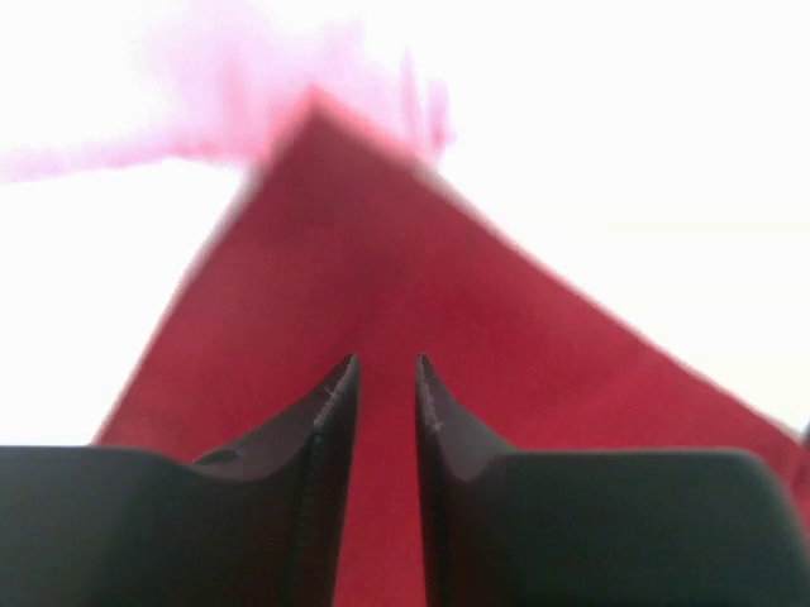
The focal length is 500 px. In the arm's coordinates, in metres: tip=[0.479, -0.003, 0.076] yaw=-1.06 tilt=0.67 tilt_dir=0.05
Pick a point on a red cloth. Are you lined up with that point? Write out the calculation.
Red cloth: at (347, 256)
Going straight down, the gripper lands at: (343, 309)
Error right in the image ≈ 0.001 m
Error up in the image ≈ 0.022 m
Image right, in the arm's axes = (cos(yaw), sin(yaw)) = (cos(-1.06), sin(-1.06)) = (0.489, -0.872)
Image up, in the arm's axes = (-sin(yaw), cos(yaw)) = (0.872, 0.489)
Move = error right × image right + error up × image up = 0.001 × (0.489, -0.872) + 0.022 × (0.872, 0.489) = (0.020, 0.010) m
Target = tip + move = (0.479, -0.003) + (0.020, 0.010) = (0.499, 0.007) m
Length of the move = √(0.020² + 0.010²) = 0.022 m
Lined up (within 0.02 m)? 0.022 ≥ 0.02, so no
